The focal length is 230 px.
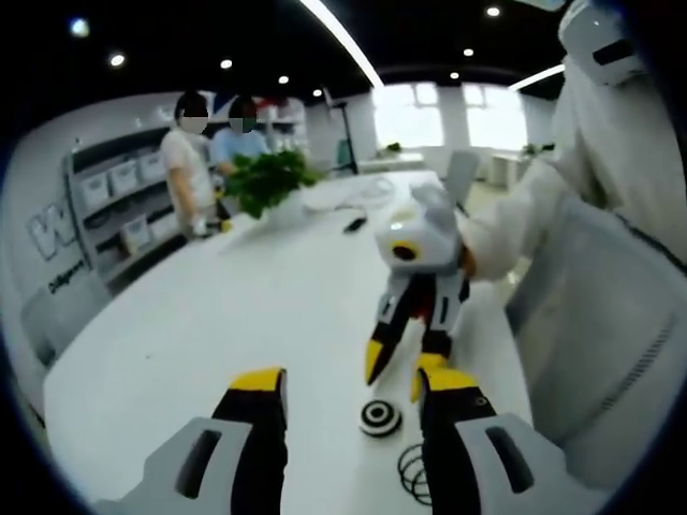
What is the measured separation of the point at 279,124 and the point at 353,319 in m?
4.001

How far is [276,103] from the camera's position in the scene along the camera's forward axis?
321.9cm

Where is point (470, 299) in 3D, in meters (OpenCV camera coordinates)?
(0.193, 0.058, 0.320)

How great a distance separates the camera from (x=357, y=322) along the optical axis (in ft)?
1.066

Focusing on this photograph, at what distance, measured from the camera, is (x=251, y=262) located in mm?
584

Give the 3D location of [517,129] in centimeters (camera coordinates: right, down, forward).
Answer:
(375.7, -295.8, 334.3)

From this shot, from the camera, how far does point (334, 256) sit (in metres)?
0.531

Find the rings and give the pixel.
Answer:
(414, 471)

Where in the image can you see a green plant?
(267, 182)

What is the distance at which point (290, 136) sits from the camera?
3.640m

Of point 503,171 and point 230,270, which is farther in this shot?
point 503,171

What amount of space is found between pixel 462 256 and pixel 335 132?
5.048 meters

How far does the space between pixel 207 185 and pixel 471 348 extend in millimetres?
1431

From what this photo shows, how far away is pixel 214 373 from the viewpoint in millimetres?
258

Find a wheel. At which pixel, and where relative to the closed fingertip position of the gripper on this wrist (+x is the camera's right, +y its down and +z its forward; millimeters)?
(381, 418), offset (27, 83, 55)

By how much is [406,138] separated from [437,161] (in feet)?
2.724

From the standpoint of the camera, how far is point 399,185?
118.6cm

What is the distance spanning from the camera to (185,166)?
0.934m

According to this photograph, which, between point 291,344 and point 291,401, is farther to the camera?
point 291,344

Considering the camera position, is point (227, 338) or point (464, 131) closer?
point (227, 338)
